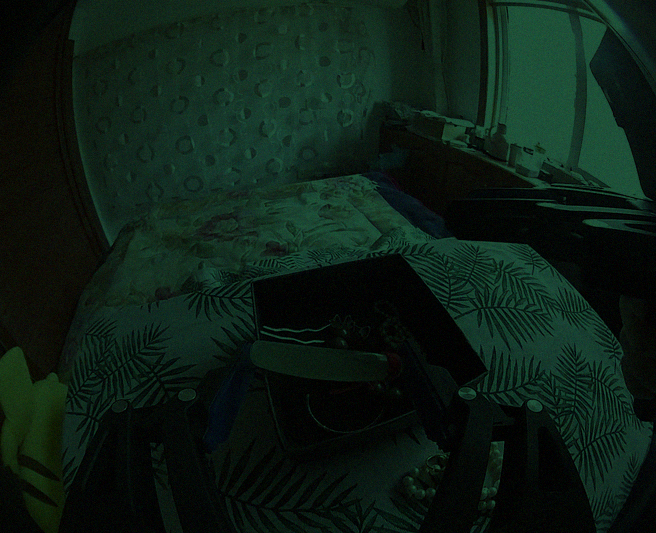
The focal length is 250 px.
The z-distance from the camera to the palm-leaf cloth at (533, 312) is 22.7 centimeters.
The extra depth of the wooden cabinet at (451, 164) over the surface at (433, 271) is 106.2 centimeters.
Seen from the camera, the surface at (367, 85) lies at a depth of 159.1 centimeters.
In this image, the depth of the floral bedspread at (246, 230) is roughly 92.4 centimeters.
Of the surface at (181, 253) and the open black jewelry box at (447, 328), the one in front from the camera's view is the open black jewelry box at (447, 328).
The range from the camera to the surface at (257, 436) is 15.0 centimeters.
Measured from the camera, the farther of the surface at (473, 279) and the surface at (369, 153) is the surface at (369, 153).
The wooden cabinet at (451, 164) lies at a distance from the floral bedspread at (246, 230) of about 129.9 centimeters.
